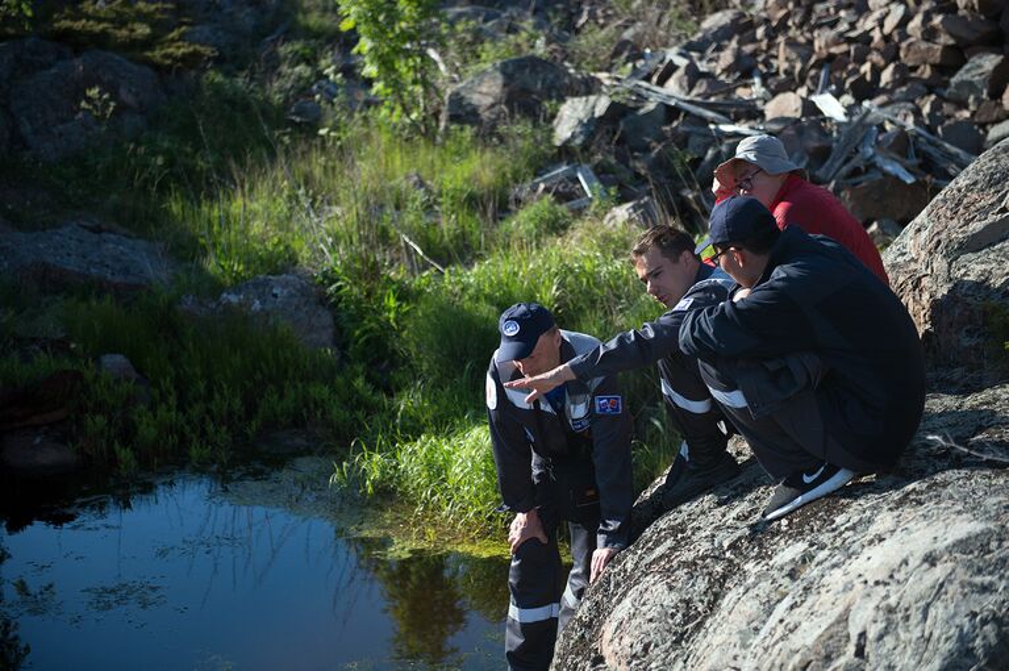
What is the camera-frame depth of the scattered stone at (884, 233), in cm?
885.2
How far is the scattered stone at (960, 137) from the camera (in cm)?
965.6
